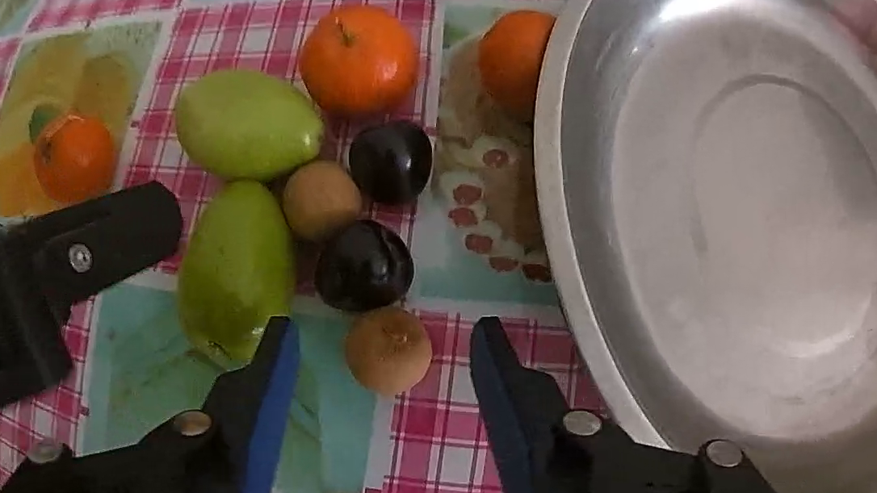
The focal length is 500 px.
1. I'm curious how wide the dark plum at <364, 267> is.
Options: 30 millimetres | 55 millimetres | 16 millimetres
30 millimetres
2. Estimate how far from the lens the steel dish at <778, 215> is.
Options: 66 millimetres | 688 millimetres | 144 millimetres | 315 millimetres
144 millimetres
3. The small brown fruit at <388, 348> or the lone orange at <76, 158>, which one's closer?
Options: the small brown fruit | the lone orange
the small brown fruit
